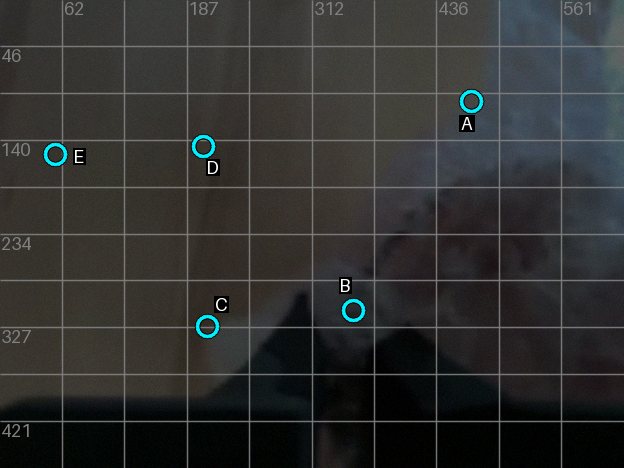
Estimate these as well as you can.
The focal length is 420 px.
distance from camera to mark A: 9 inches.
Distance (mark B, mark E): 7 inches.
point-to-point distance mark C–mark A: 7 inches.
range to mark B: 3 inches.
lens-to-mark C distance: 8 inches.
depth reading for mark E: 8 inches.
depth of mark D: 8 inches.
